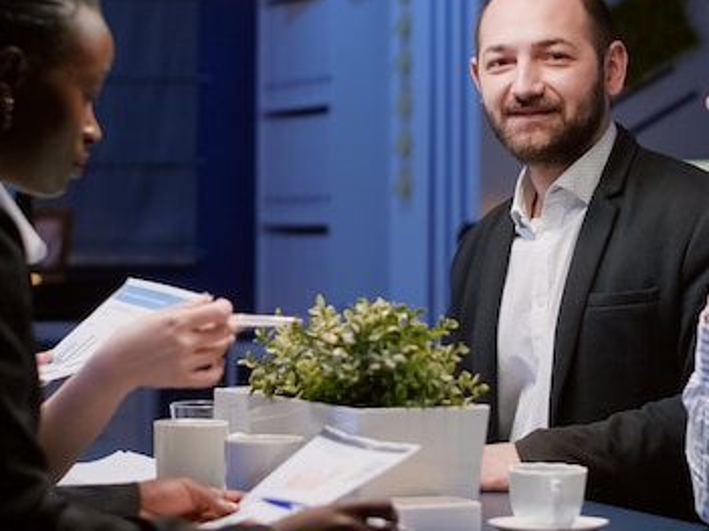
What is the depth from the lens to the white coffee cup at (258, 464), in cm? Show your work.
Opposite edges: (224, 442), (304, 442)
Physical size across the view ≈ 9.3 cm
Size in pixels = 304 − 224 = 80 px
Focal length ≈ 1790 px
Distance = focal length × physical size / size in pixels = 1790 × 9.3 / 80 = 208.1 cm
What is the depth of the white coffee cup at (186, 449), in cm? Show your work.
Opposite edges: (153, 454), (224, 454)
Physical size across the view ≈ 8.5 cm
Size in pixels = 224 − 153 = 71 px
Distance = focal length × physical size / size in pixels = 1790 × 8.5 / 71 = 214.3 cm
